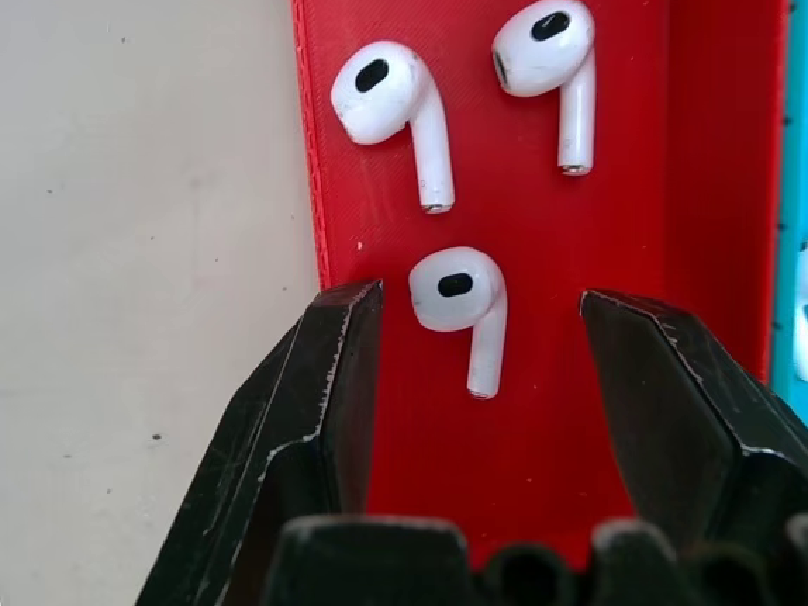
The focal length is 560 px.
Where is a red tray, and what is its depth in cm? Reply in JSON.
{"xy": [670, 218], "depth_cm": 12.3}
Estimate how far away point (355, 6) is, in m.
0.111
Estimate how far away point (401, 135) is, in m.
0.116
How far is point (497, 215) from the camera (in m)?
0.120
